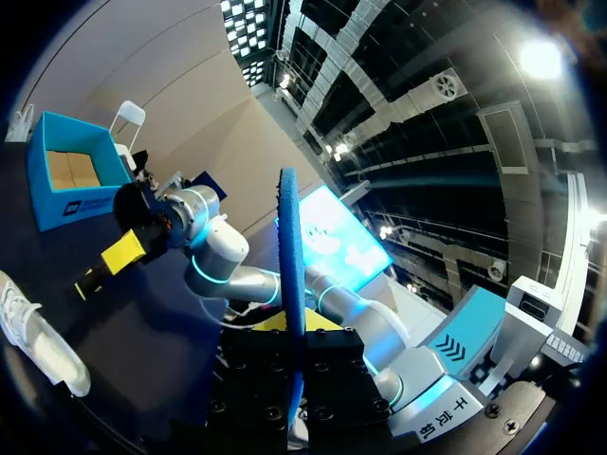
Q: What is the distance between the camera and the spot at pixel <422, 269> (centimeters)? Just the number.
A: 761.8
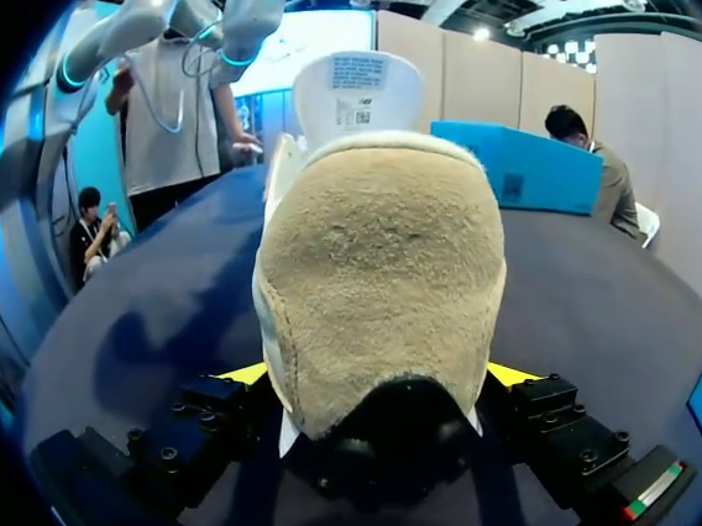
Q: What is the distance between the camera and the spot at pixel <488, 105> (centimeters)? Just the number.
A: 179.6
